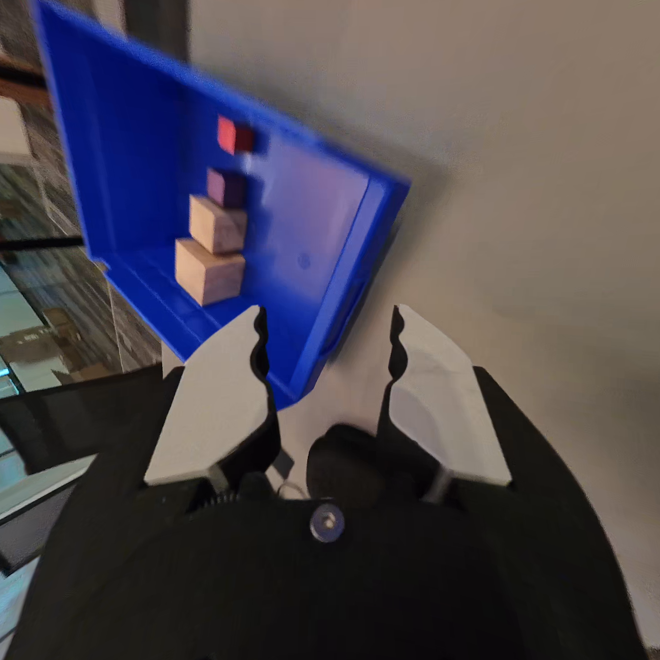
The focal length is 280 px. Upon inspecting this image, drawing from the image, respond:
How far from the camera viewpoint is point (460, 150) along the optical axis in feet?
0.548

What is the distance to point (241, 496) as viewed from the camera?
5.6 cm

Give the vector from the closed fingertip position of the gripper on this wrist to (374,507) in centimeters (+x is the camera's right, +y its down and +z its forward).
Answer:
(0.8, 4.3, -9.2)

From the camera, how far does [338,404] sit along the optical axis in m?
0.309

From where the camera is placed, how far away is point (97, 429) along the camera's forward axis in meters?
0.971

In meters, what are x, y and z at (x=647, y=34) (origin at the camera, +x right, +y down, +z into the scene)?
(0.133, -0.124, 0.116)

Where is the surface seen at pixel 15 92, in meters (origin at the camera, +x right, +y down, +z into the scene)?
(-1.815, -1.367, 1.597)

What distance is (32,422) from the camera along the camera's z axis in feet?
2.695

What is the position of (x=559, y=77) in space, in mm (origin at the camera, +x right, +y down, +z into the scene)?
(111, -122, 134)

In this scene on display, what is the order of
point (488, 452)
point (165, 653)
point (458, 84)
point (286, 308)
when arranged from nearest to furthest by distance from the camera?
point (165, 653), point (488, 452), point (458, 84), point (286, 308)

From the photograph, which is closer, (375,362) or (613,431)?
(613,431)

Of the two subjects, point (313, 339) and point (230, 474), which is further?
point (313, 339)

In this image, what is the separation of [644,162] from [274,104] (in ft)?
0.795

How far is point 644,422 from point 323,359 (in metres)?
0.205

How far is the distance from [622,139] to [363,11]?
16.4 centimetres

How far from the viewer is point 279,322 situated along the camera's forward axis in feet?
1.048

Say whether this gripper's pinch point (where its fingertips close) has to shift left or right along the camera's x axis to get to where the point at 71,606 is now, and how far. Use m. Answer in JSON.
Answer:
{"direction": "left", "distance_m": 0.040}

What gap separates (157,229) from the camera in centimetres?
35.5

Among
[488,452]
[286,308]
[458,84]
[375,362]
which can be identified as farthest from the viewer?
[286,308]

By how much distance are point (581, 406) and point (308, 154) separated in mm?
265

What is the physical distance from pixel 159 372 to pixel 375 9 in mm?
1021

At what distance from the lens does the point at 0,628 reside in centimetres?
284.4

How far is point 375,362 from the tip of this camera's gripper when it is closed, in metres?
0.130

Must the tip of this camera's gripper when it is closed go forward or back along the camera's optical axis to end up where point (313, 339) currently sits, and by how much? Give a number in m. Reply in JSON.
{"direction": "forward", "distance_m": 0.079}

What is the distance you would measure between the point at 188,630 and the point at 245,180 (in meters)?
0.309

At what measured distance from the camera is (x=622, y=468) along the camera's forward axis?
17.3 centimetres

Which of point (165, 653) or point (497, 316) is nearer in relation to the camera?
point (165, 653)
